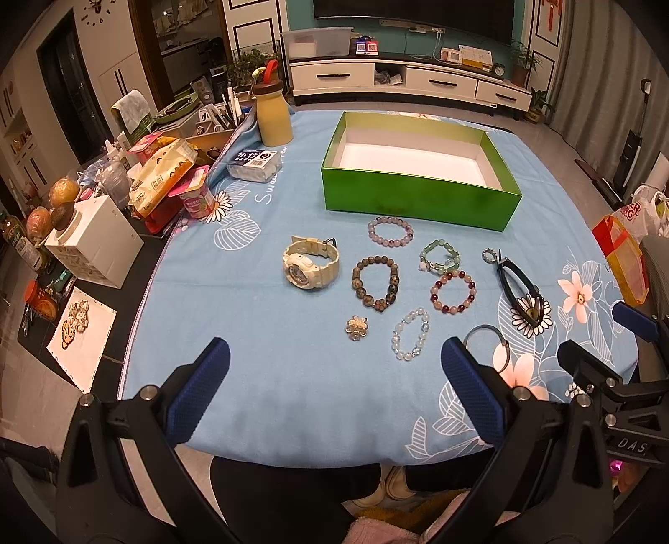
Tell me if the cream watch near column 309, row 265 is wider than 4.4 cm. yes
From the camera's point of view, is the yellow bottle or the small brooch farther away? yellow bottle
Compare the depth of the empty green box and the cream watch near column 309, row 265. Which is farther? empty green box
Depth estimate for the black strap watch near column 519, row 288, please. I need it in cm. 27.3
